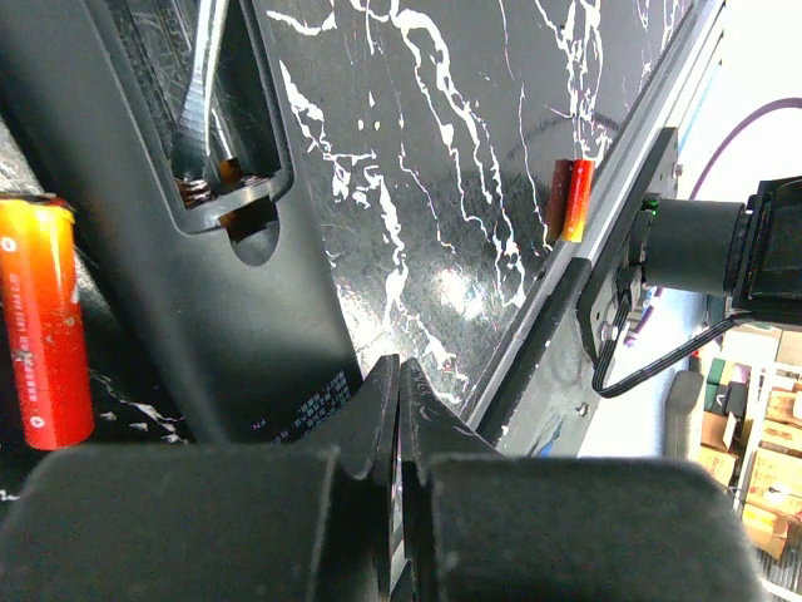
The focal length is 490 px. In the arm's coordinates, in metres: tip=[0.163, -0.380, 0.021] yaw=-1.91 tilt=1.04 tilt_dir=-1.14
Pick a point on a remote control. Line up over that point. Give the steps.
Remote control: pixel (251, 289)
Going straight down, the gripper lands at: (363, 359)
Offset right in the image ≈ -0.053 m
Offset up in the image ≈ 0.032 m
Image right, in the arm's axes = (cos(yaw), sin(yaw)) = (cos(-1.91), sin(-1.91)) = (-0.333, -0.943)
Image up, in the arm's axes = (-sin(yaw), cos(yaw)) = (0.943, -0.333)
Move = offset right × image right + offset up × image up = -0.053 × (-0.333, -0.943) + 0.032 × (0.943, -0.333) = (0.048, 0.039) m
New position = tip + move = (0.163, -0.380) + (0.048, 0.039) = (0.211, -0.341) m
Distance to move = √(0.048² + 0.039²) = 0.062 m
Lined up already (within 0.02 m)? 0.062 ≥ 0.02, so no
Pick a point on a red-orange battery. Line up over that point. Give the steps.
Red-orange battery: pixel (44, 326)
Going straight down, the gripper lands at: (363, 359)
Offset right in the image ≈ -0.087 m
Offset up in the image ≈ 0.030 m
Image right, in the arm's axes = (cos(yaw), sin(yaw)) = (cos(-1.91), sin(-1.91)) = (-0.333, -0.943)
Image up, in the arm's axes = (-sin(yaw), cos(yaw)) = (0.943, -0.333)
Move = offset right × image right + offset up × image up = -0.087 × (-0.333, -0.943) + 0.030 × (0.943, -0.333) = (0.057, 0.072) m
New position = tip + move = (0.163, -0.380) + (0.057, 0.072) = (0.220, -0.308) m
Distance to move = √(0.057² + 0.072²) = 0.092 m
Lined up already (within 0.02 m)? 0.092 ≥ 0.02, so no
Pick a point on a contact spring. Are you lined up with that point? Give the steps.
Contact spring: pixel (191, 191)
Going straight down, the gripper lands at: (363, 359)
Offset right in the image ≈ -0.063 m
Offset up in the image ≈ 0.052 m
Image right, in the arm's axes = (cos(yaw), sin(yaw)) = (cos(-1.91), sin(-1.91)) = (-0.333, -0.943)
Image up, in the arm's axes = (-sin(yaw), cos(yaw)) = (0.943, -0.333)
Move = offset right × image right + offset up × image up = -0.063 × (-0.333, -0.943) + 0.052 × (0.943, -0.333) = (0.070, 0.042) m
New position = tip + move = (0.163, -0.380) + (0.070, 0.042) = (0.233, -0.338) m
Distance to move = √(0.070² + 0.042²) = 0.082 m
Lined up (within 0.02 m)? 0.082 ≥ 0.02, so no
